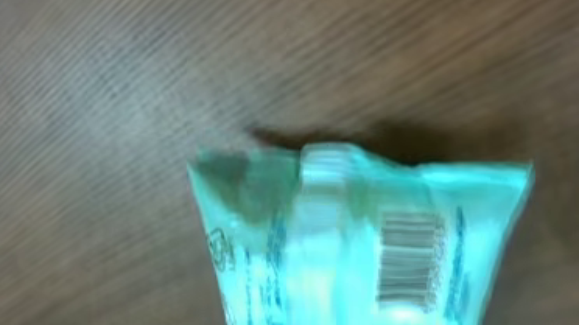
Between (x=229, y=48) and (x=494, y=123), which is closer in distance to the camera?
(x=494, y=123)

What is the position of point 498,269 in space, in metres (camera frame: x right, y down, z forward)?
(0.058, 0.030, 0.138)

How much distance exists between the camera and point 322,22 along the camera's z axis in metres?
0.137

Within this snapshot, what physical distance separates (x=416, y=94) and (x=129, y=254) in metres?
0.119

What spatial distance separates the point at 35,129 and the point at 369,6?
0.130 m

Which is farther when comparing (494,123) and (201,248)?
(201,248)

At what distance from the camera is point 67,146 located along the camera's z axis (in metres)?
0.183

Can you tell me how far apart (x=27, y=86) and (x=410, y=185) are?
141mm

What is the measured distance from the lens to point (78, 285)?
0.665 feet

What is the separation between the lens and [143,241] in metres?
0.182

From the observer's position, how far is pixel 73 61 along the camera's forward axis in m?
0.170

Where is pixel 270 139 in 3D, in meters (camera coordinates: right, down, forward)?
(-0.006, -0.007, 0.152)

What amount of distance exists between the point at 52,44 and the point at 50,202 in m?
0.061

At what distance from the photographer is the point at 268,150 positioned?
15.3 cm

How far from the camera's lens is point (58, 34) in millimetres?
170

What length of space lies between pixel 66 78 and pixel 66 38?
0.014 meters

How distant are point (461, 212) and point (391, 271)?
0.068 ft

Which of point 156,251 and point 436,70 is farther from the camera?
point 156,251

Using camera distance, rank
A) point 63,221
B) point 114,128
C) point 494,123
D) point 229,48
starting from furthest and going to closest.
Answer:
point 63,221 → point 114,128 → point 229,48 → point 494,123

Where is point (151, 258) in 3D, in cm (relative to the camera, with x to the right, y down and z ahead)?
(-5.1, 3.6, 18.3)

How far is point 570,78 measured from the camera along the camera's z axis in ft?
0.392

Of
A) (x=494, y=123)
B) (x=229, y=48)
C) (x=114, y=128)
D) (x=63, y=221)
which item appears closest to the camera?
(x=494, y=123)

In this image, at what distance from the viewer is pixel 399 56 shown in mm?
132
